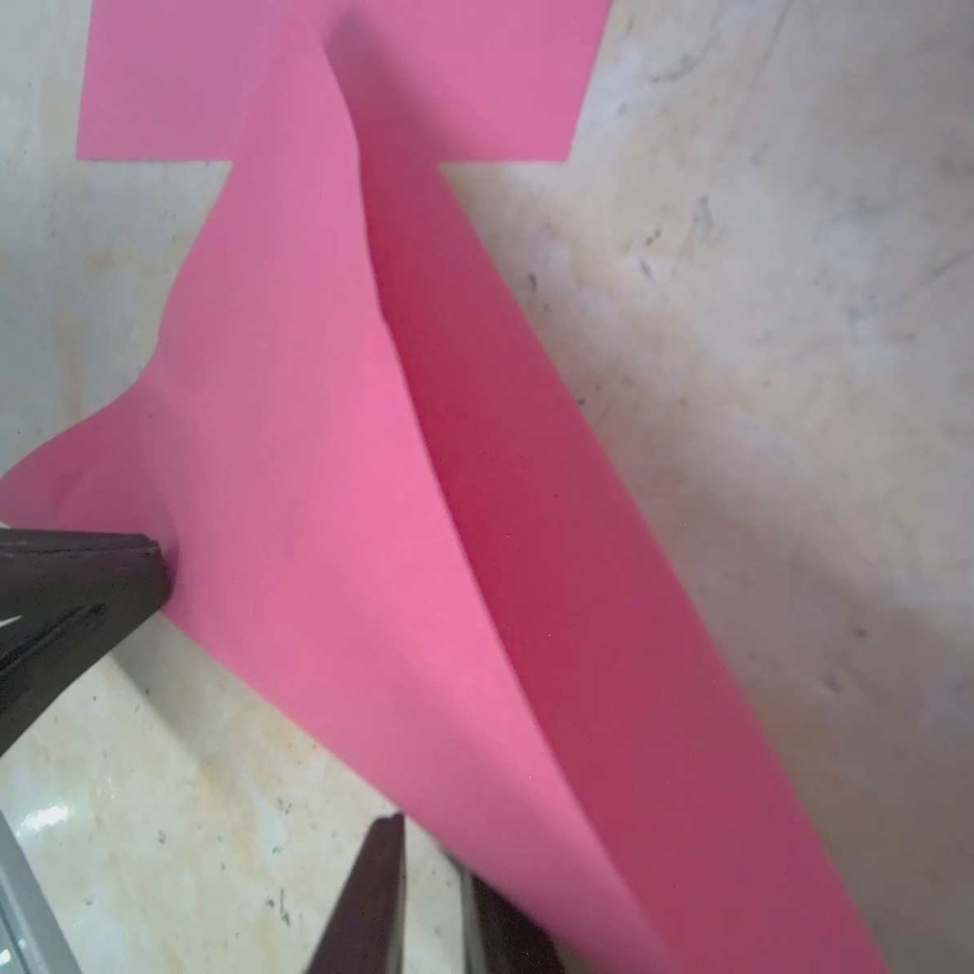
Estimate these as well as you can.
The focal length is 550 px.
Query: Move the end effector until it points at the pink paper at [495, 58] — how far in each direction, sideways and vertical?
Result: I'd say 8 millimeters right and 110 millimeters up.
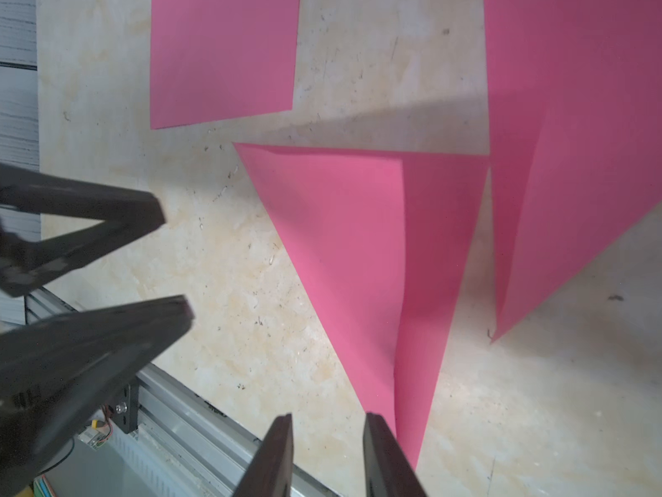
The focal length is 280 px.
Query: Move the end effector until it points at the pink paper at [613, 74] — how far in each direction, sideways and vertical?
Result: I'd say 115 millimeters right and 100 millimeters up.
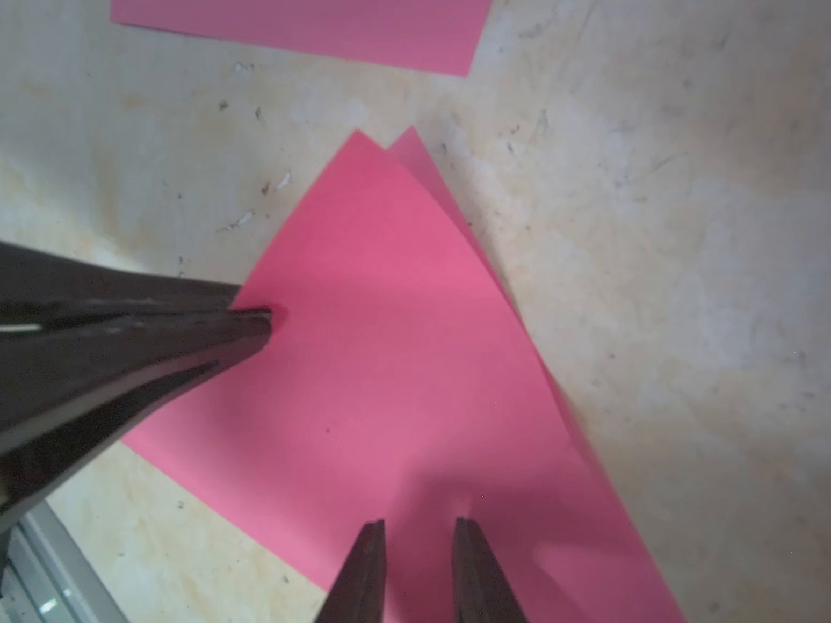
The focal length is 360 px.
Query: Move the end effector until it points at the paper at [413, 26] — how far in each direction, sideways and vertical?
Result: I'd say 4 millimeters left and 112 millimeters up.
